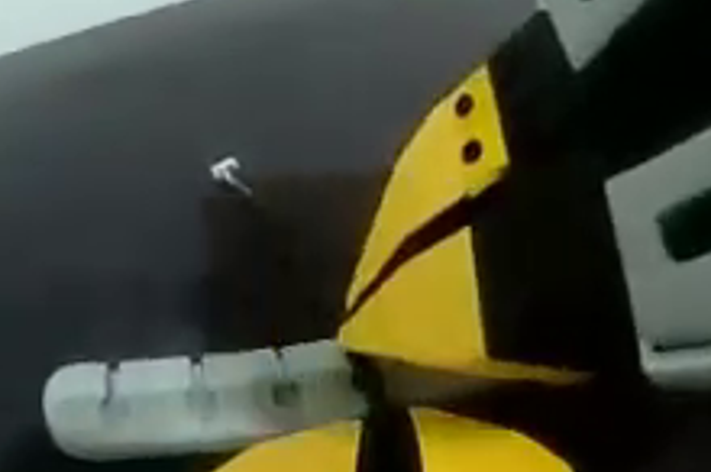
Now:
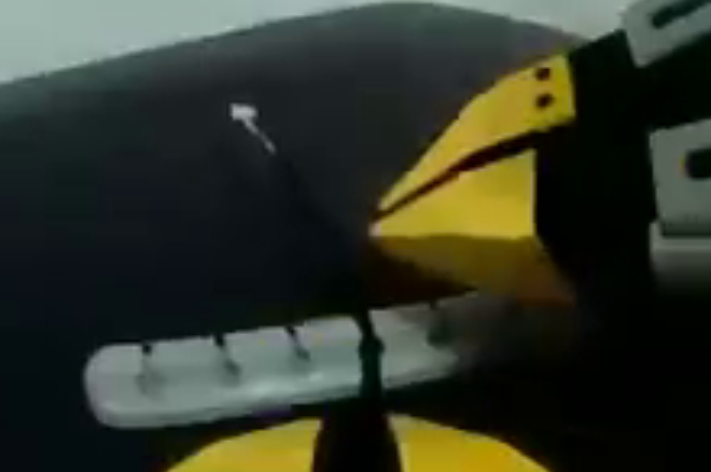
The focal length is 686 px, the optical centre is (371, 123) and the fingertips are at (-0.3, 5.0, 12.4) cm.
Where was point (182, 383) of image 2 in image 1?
[153, 410]
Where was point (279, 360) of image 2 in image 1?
[260, 387]
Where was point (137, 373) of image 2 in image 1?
[102, 398]
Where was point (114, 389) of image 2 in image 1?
[80, 417]
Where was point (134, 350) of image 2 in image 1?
[98, 371]
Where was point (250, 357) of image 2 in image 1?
[227, 383]
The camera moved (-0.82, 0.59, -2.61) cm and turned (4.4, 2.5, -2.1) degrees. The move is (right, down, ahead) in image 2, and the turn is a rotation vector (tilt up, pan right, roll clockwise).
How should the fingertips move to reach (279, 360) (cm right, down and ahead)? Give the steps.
Same point in image 1: (260, 387)
Lens distortion: large, but it mostly cancels out here
Without the rotation = (260, 387) rotated by (-4.4, -2.5, 2.1) degrees = (214, 447)
Parallax in y = 447 − 360 = 87 px
Pixels from centre = 447 − 123 = 324 px
Depth = (focal length × move down − pixels from centre × move ahead) / parallax = (686 × 0.59 − 324 × (-2.61)) / 87 = (404.74 − (-845.64)) / 87 = 1250.38 / 87 = 14.4 cm
Right of the camera ≈ -2.0 cm
Down from the camera ≈ 5.2 cm
Offset = (right, down, depth) − fingertips = (-2.0, 5.2, 14.4) − (-0.3, 5.0, 12.4) = (-1.7, 0.2, 2.0) cm
Between the fingers? no
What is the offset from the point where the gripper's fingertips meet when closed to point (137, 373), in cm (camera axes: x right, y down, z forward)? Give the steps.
Same point in image 1: (102, 398)
Lens distortion: too large to triangulate
Depth by eye ≈ 13.7 cm
Right of the camera ≈ -5.1 cm
Down from the camera ≈ 5.5 cm
Offset = (right, down, depth) − fingertips = (-5.1, 5.5, 13.7) − (-0.3, 5.0, 12.4) = (-4.8, 0.5, 1.3) cm
Between the fingers? maybe
